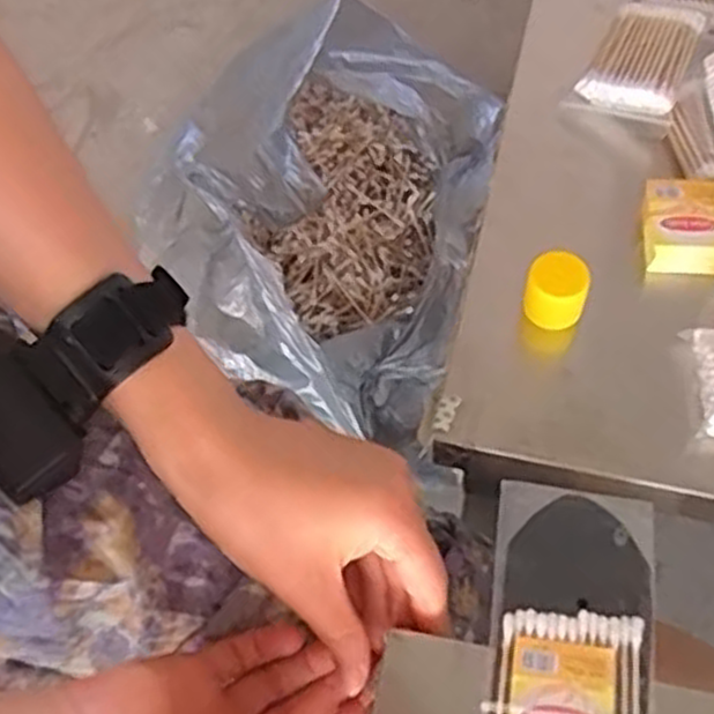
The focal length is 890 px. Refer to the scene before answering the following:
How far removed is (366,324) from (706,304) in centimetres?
46.6

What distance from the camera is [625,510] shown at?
0.39 m

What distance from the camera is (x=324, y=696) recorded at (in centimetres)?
39.4

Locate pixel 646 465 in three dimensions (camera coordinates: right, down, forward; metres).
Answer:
(0.133, 0.049, 0.406)

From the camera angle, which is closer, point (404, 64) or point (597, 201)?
point (597, 201)

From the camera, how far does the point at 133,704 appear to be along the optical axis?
321mm

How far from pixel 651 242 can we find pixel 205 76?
2.838ft

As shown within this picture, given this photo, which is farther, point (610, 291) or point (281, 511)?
point (610, 291)

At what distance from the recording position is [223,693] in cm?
38.1

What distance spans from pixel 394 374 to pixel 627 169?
378 millimetres

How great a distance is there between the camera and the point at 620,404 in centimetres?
42.8

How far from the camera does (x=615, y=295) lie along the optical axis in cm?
46.6

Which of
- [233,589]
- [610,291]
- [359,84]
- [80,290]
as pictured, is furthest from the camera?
[359,84]

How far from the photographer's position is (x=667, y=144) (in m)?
0.49

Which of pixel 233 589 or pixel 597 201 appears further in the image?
pixel 597 201

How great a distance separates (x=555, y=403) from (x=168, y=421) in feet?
0.61

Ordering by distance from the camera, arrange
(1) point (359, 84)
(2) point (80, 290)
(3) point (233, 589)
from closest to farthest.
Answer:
(2) point (80, 290)
(3) point (233, 589)
(1) point (359, 84)

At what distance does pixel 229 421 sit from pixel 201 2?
107.7 cm

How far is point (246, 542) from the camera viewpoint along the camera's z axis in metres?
0.35

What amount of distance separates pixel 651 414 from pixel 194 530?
0.721 ft

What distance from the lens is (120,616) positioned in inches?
15.38

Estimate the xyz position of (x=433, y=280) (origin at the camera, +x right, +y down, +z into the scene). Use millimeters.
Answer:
(75, -75, 866)

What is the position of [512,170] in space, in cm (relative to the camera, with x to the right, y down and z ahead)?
(8.7, -10.4, 49.0)
